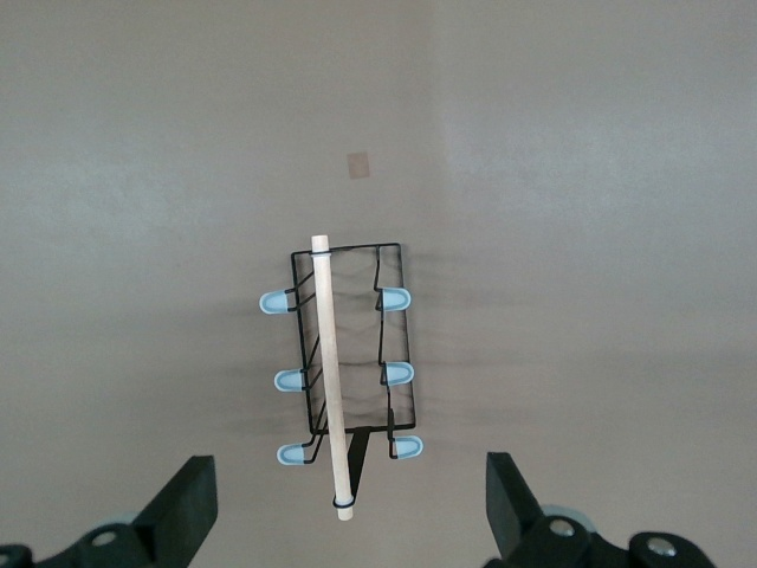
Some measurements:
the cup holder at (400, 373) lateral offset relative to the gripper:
Right by 1 inch
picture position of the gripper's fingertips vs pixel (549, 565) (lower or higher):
Higher
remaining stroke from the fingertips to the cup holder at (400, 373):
10 inches
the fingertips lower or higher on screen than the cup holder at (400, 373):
Lower
